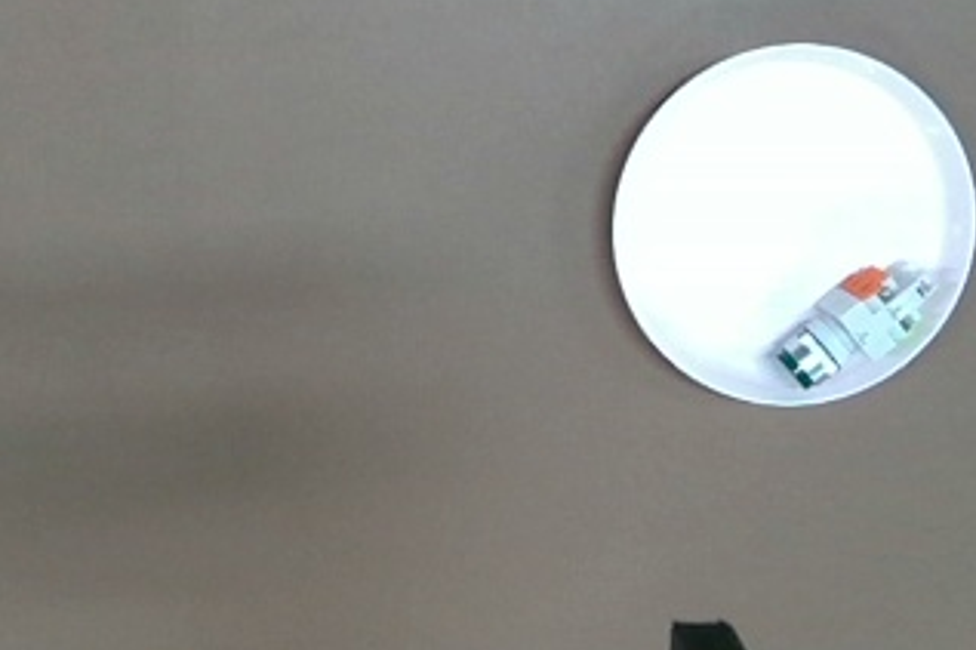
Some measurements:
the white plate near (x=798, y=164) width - 7.2 inches
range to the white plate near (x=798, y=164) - 24.0 inches
